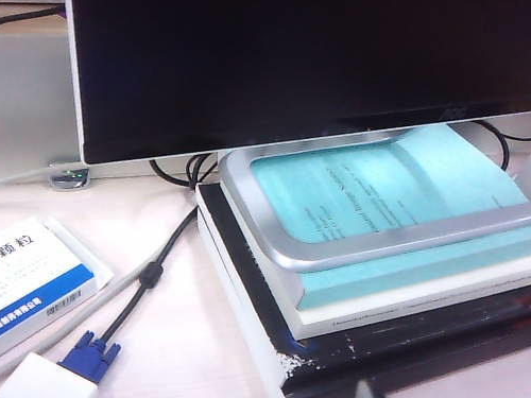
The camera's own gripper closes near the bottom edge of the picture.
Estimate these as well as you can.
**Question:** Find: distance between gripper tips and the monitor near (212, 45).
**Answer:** 19.7 cm

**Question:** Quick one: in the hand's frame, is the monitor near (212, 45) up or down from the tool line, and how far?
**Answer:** up 2.6 cm

